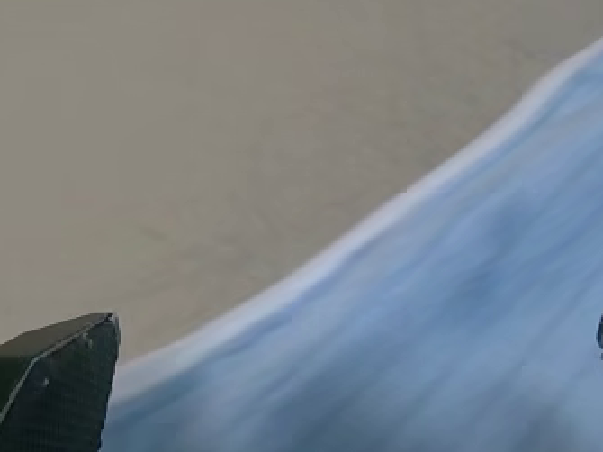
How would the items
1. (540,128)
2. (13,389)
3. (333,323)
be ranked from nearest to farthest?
(13,389), (333,323), (540,128)

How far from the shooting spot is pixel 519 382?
5.64 inches

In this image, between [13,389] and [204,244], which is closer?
[13,389]

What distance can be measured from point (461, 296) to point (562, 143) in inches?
2.50

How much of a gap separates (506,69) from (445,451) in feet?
0.559

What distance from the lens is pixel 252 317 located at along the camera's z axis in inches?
6.00

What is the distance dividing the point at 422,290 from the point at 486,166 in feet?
0.176

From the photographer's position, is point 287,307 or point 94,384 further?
point 287,307

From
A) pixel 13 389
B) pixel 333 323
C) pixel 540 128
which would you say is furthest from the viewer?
pixel 540 128

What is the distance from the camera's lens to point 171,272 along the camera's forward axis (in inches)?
7.65

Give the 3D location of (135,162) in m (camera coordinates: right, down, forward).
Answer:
(-0.054, -0.020, 0.234)

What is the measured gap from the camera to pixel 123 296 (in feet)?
0.621

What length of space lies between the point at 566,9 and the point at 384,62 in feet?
0.275

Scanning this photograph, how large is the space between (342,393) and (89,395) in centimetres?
6.0

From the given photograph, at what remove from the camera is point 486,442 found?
135 mm

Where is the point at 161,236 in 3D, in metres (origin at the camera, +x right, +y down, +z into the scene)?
(-0.041, 0.003, 0.206)

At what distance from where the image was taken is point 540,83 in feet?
0.791

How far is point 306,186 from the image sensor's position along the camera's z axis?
0.218 meters

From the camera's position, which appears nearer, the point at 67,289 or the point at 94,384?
the point at 94,384

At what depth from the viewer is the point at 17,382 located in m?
0.070

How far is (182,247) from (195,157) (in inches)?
1.68

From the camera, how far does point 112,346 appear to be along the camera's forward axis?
0.101 metres

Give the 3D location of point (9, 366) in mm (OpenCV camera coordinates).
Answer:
(-31, 15, 73)
